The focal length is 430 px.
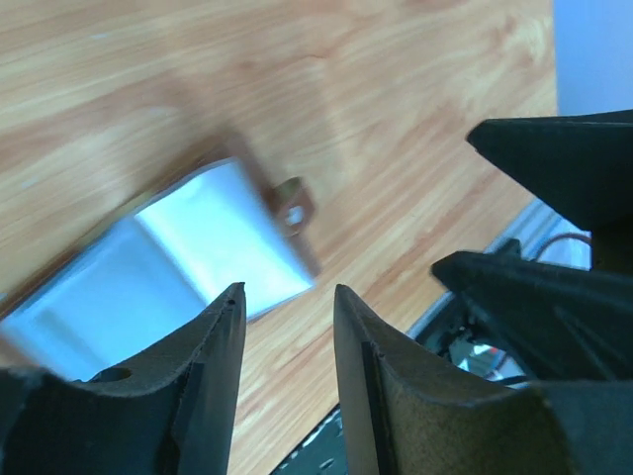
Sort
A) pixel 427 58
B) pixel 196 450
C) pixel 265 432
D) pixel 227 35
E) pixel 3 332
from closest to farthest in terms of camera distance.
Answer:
pixel 196 450 < pixel 3 332 < pixel 227 35 < pixel 265 432 < pixel 427 58

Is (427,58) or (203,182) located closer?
(203,182)

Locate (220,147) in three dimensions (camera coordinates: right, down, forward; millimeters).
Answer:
(-55, -51, 241)

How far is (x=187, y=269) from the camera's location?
0.225 metres

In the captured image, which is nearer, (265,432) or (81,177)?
(81,177)

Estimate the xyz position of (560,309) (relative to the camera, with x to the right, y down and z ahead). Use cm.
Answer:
(7.3, 2.1, 13.1)

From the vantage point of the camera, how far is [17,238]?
0.594 ft

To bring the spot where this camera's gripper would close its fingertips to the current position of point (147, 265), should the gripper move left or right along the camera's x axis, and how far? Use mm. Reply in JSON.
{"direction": "left", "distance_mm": 75}

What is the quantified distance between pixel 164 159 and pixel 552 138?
182 millimetres

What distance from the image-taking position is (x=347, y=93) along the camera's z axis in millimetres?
301

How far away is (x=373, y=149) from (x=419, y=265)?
0.124m

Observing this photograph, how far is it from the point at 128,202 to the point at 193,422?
168 millimetres

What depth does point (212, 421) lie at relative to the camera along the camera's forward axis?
0.278ft

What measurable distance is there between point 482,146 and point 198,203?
0.140 m

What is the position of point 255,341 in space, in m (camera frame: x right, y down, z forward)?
(-0.041, 0.069, 0.281)

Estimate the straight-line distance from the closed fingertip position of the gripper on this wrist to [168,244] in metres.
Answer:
0.095

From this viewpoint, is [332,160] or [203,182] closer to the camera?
[203,182]

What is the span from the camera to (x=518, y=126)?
0.604 ft

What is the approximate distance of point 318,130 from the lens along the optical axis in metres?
0.289

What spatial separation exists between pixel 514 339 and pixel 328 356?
0.202m

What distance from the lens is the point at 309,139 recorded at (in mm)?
284

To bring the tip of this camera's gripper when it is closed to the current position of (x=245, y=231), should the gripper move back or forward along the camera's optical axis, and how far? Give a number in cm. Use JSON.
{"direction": "forward", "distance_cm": 8.1}

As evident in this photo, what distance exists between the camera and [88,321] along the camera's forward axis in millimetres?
195

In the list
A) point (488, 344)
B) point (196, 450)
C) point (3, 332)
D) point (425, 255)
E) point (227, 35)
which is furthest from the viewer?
point (488, 344)

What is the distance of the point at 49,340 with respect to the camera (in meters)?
0.186

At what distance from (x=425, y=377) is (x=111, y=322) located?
175mm

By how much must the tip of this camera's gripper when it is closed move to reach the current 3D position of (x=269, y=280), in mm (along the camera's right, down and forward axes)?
(-17, 6, 96)
